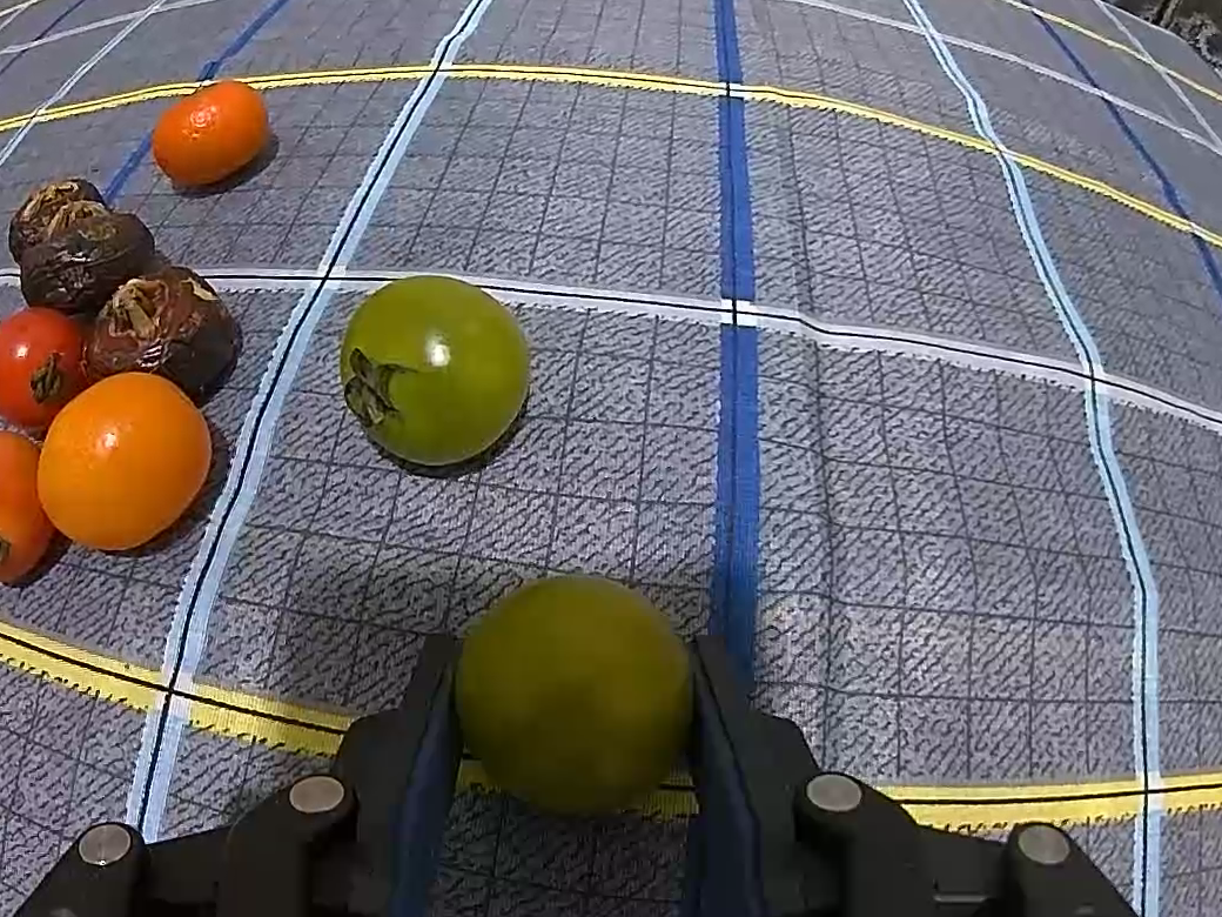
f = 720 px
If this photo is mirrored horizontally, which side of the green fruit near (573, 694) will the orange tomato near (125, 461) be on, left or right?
Right.

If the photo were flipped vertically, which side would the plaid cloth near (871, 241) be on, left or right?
Right.

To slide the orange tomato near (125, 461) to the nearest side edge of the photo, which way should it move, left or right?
Left.

